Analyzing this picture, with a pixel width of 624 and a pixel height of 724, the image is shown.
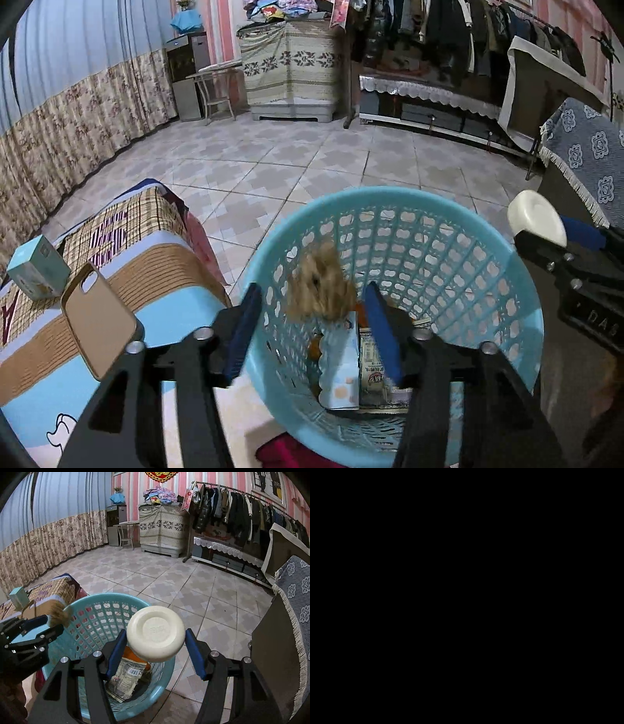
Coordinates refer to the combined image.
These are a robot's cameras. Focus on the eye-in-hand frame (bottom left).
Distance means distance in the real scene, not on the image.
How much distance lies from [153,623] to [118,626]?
21.7 cm

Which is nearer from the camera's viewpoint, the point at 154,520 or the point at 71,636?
the point at 71,636

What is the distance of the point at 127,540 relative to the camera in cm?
224.9

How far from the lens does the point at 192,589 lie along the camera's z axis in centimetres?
117.4

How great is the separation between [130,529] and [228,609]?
2.388 meters

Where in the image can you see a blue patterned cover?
(296, 598)

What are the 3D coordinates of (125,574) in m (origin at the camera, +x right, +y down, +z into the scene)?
(-0.360, -0.289, 1.378)

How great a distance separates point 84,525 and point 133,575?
1.956 meters

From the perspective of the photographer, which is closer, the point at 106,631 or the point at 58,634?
the point at 58,634

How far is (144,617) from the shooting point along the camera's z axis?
0.387ft

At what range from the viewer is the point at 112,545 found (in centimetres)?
256.4

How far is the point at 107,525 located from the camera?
2332 millimetres

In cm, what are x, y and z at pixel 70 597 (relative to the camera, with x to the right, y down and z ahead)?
(-33.3, -0.7, 38.7)

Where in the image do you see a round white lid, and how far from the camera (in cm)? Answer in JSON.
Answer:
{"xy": [155, 633], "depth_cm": 10.9}

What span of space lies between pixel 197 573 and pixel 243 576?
81.2 cm

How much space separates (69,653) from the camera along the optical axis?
7.93 inches

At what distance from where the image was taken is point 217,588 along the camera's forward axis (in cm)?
121.2

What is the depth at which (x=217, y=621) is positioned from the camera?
84.4cm

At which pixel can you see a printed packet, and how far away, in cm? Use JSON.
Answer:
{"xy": [126, 677], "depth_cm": 25.1}

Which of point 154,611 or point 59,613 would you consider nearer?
point 154,611
